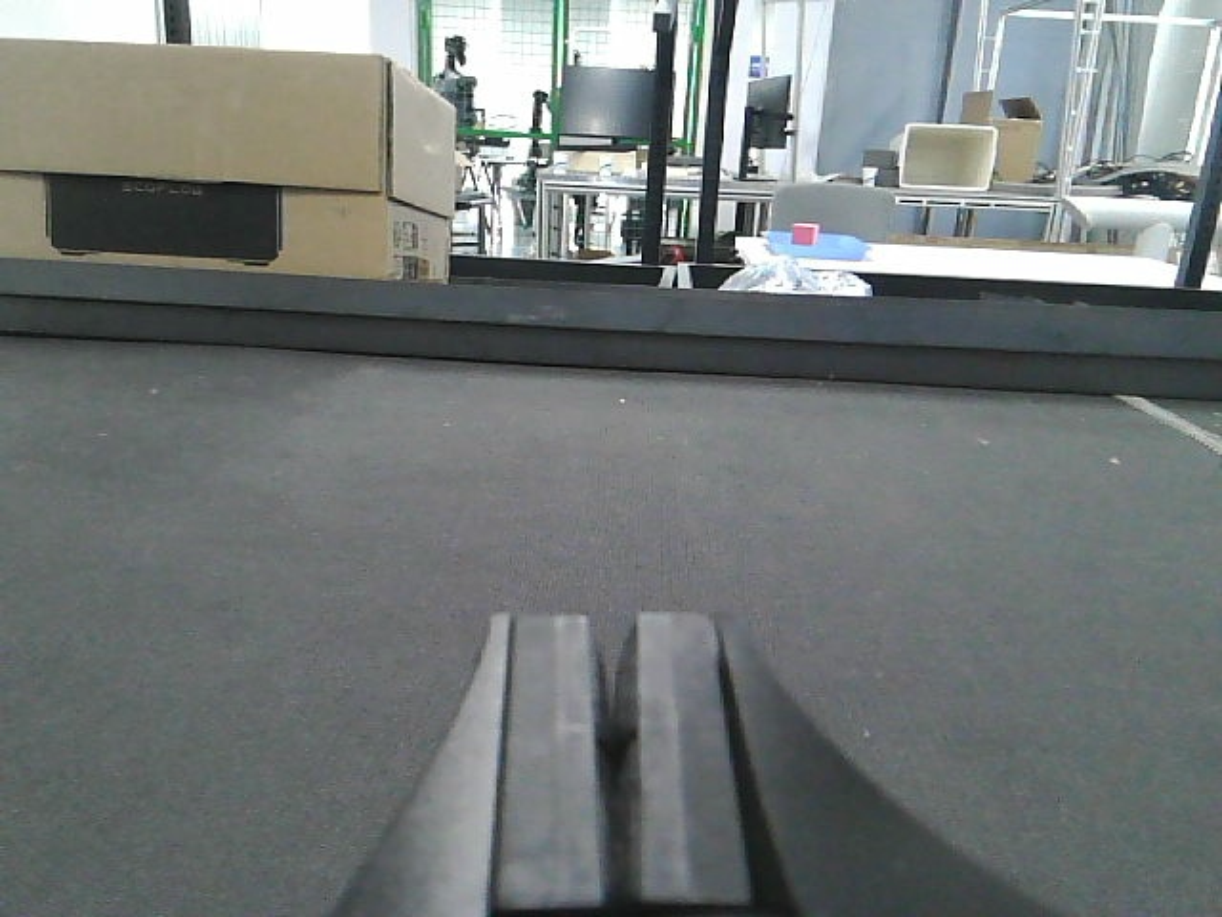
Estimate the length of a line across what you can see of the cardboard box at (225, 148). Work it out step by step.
Physical span ≈ 21.4 cm
Endpoints: (219, 267), (231, 48)
Apparent span = √((231 − 219)² + (267 − 48)²) = 219 px
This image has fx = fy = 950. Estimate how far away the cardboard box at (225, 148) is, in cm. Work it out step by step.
Distance from the camera = focal length × physical span / apparent span = 950 × 21.4 / 219 = 92.8 cm
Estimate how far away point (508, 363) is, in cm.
96.5
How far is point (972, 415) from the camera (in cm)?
84.1
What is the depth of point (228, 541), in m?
0.550
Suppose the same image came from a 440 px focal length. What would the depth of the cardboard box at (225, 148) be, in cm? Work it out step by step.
Distance from the camera = focal length × physical span / apparent span = 440 × 21.4 / 219 = 43.0 cm
